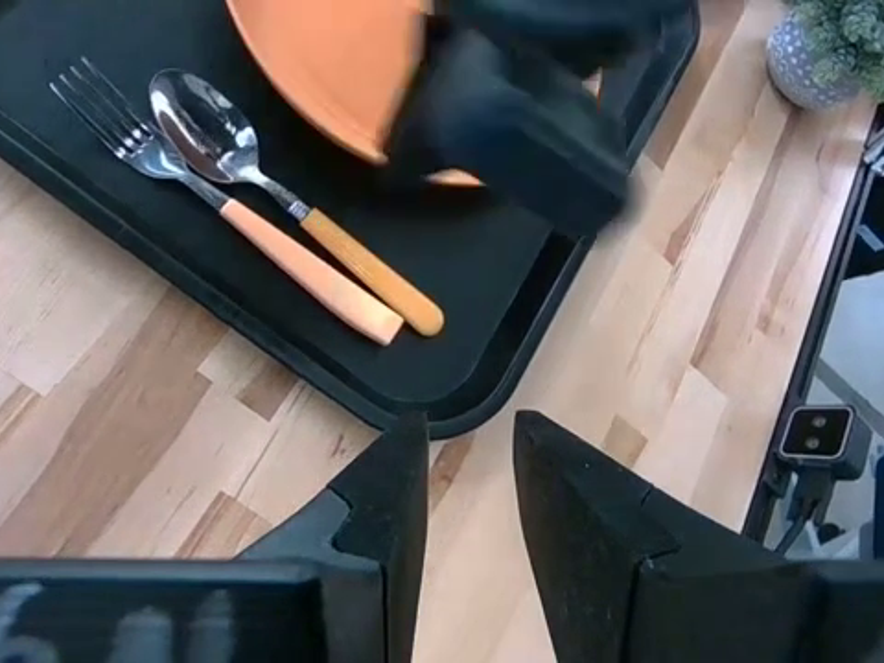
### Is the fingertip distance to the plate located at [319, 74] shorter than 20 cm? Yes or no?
no

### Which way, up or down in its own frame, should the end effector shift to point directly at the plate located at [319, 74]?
up

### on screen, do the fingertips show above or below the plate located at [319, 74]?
below

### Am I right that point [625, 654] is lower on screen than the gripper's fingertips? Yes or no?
yes

